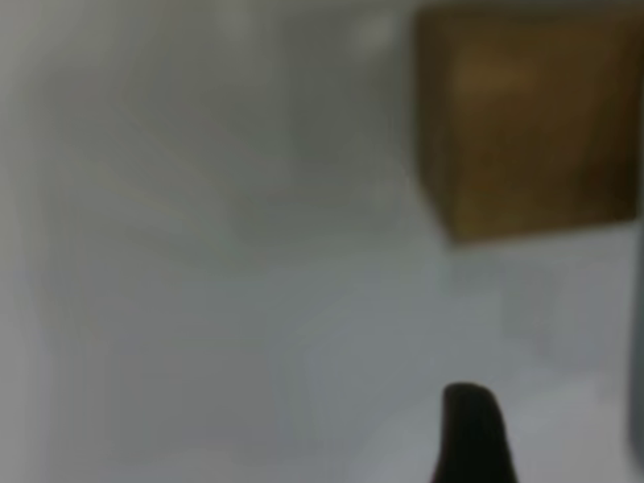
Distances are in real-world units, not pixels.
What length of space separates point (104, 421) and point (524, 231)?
100 millimetres

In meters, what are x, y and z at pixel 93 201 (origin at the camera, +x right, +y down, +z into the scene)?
(-0.044, -0.008, 0.159)

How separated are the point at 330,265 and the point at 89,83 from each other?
5.8cm

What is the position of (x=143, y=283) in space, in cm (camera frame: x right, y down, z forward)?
(-3.6, 0.8, 16.5)

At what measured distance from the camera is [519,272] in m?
0.170

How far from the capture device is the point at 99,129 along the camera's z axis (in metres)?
0.154

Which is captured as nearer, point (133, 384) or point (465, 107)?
point (465, 107)

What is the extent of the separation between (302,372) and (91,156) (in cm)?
6.2

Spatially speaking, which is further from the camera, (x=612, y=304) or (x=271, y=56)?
(x=612, y=304)

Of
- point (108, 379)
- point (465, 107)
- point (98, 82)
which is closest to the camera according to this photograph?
point (465, 107)

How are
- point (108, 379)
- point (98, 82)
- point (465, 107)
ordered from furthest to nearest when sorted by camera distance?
point (108, 379) > point (98, 82) > point (465, 107)

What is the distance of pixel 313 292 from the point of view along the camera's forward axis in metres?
0.168

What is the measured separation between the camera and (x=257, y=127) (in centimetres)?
15.6

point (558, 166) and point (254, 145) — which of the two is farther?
point (254, 145)

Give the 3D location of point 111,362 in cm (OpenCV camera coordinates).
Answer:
(-4.4, 2.5, 17.1)

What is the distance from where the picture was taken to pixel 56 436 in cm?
17.5

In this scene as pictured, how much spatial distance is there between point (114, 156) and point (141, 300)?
0.098 ft

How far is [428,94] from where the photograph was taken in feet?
0.463

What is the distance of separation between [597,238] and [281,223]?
66 millimetres

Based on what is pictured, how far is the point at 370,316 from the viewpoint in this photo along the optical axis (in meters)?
0.171

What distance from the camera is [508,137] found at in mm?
124

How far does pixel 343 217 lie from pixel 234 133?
2.7 cm

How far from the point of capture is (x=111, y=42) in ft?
0.490
